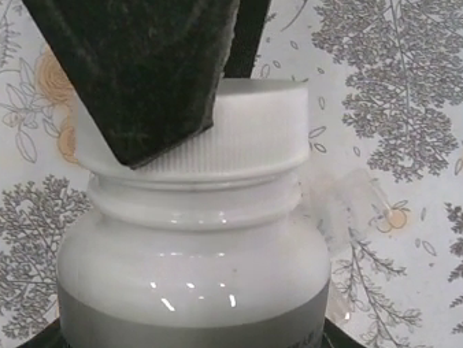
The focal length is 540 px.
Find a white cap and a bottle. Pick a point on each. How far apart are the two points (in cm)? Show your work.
White cap: pixel (258, 139), depth ≈ 7.8 cm
Bottle: pixel (193, 276), depth ≈ 8.2 cm
Offset in the image plane ≈ 2.2 cm
Depth offset = 8.2 - 7.8 = 0.4 cm
Distance = sqrt(offset in the image plane^2 + depth offset^2) = sqrt(2.2^2 + 0.4^2) = 2.2 cm
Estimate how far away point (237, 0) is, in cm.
6.4
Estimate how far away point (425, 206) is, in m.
0.28
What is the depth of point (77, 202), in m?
0.28
